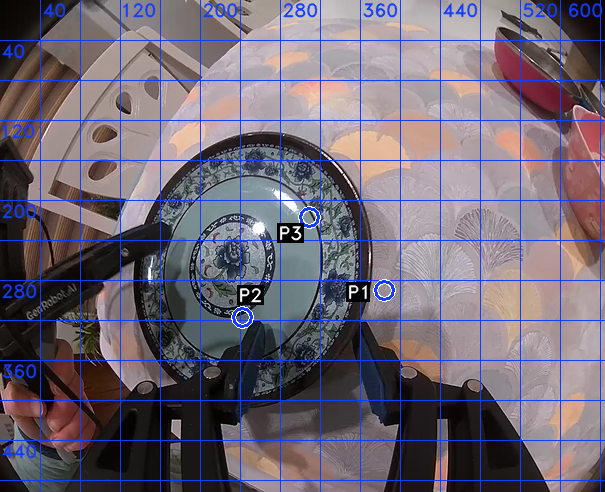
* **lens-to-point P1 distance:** 12.7 centimeters
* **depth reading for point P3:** 12.8 centimeters
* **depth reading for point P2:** 13.4 centimeters
